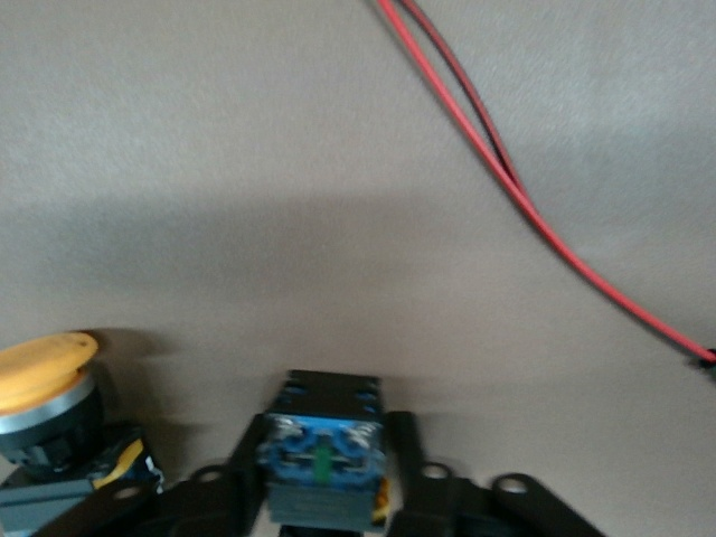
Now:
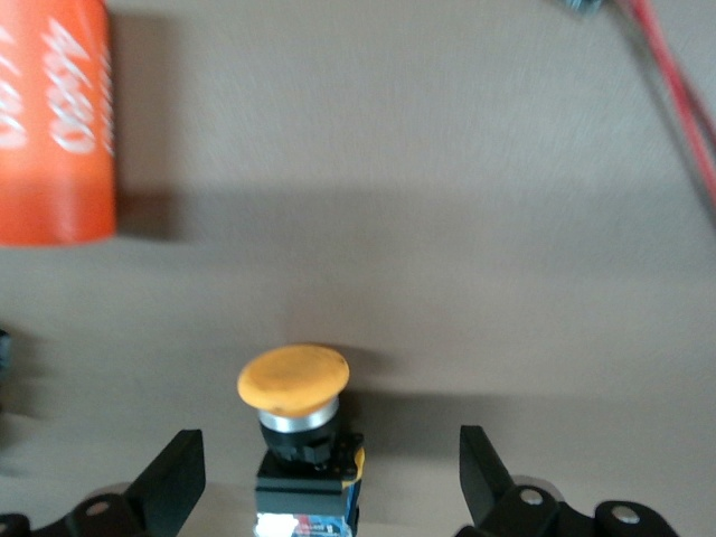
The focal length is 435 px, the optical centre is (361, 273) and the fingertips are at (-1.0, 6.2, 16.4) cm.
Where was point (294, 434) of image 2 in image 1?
[15, 434]
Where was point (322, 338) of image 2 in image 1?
[77, 324]
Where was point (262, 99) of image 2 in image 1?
out of view
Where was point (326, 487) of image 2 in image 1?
[72, 490]
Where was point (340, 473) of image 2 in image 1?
[89, 471]
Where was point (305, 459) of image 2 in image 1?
[39, 461]
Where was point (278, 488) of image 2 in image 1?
[20, 500]
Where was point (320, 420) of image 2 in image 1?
[49, 412]
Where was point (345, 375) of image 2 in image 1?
[75, 357]
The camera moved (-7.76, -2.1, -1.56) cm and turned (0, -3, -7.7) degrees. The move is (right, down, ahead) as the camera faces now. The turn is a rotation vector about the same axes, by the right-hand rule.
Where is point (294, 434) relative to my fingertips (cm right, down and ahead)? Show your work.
Match in image 1: (15, 434)
Lens distortion: small
Without the rotation = (15, 434) rotated by (0, 3, 7.7) degrees = (33, 383)
Parallax in x = 33 - 294 = -261 px
Pixels from centre = 33 - 361 = -328 px
Depth = (focal length * move right - pixels from centre * move ahead) / parallax = (435 * (-7.76) - (-328) * (-1.56)) / (-261) = (-3375.6 - 511.68) / (-261) = -3887.28 / (-261) = 14.9 cm
Right of the camera = (x - centre x) * depth / focal length = (294 - 361) * 14.9 / 435 = -2.3 cm
Down from the camera = (y - centre y) * depth / focal length = (434 - 273) * 14.9 / 435 = 5.5 cm
From the fingertips = (right, down, depth) - fingertips = (-2.3, 5.5, 14.9) - (-1.0, 6.2, 16.4) = (-1.3, -0.7, -1.5) cm
Would closing now pinch that exact spot? yes
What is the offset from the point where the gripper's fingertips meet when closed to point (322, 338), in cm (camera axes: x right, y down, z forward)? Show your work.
Match in image 1: (77, 324)
Lens distortion: small
Without the rotation = (77, 324) rotated by (0, 3, 7.7) degrees = (104, 287)
Parallax in x = 104 - 322 = -218 px
Pixels from centre = 104 - 361 = -257 px
Depth = (focal length * move right - pixels from centre * move ahead) / parallax = (435 * (-7.76) - (-257) * (-1.56)) / (-218) = (-3375.6 - 400.92) / (-218) = -3776.52 / (-218) = 17.3 cm
Right of the camera = (x - centre x) * depth / focal length = (322 - 361) * 17.3 / 435 = -1.6 cm
Down from the camera = (y - centre y) * depth / focal length = (338 - 273) * 17.3 / 435 = 2.6 cm
From the fingertips = (right, down, depth) - fingertips = (-1.6, 2.6, 17.3) - (-1.0, 6.2, 16.4) = (-0.6, -3.6, 0.9) cm
Would closing now pinch that exact spot? no
